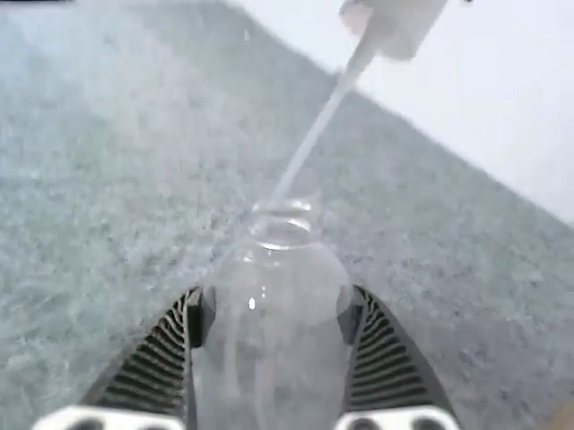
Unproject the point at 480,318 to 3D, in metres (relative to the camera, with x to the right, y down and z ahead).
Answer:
(0.123, 0.068, 0.270)

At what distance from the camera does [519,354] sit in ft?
0.845

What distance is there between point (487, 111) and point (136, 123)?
329 millimetres

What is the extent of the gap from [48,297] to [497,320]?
0.272m

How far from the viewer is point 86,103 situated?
0.325 metres

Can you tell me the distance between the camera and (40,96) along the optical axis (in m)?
0.319

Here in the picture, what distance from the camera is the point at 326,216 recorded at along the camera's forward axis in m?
0.302

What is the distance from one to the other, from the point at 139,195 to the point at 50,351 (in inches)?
4.36

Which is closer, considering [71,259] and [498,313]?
[71,259]

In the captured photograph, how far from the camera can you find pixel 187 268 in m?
0.241

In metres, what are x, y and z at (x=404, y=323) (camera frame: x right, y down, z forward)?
(0.068, 0.067, 0.253)

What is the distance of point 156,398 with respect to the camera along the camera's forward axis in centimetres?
8.1

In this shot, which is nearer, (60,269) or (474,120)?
(60,269)

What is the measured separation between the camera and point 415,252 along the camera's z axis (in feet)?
0.981

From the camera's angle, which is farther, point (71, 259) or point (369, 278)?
point (369, 278)

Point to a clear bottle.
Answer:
(274, 296)

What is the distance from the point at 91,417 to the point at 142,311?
154 millimetres

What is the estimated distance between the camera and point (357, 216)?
1.020ft
